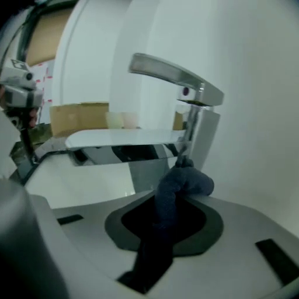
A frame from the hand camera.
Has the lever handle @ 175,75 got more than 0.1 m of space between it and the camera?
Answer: No.
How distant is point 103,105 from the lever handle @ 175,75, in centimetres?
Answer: 86.8 cm.
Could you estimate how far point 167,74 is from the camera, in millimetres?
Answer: 58 mm.
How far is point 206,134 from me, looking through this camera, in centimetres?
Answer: 8.2 cm.
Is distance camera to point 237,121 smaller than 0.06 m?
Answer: No.
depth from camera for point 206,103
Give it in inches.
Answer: 2.5 in.
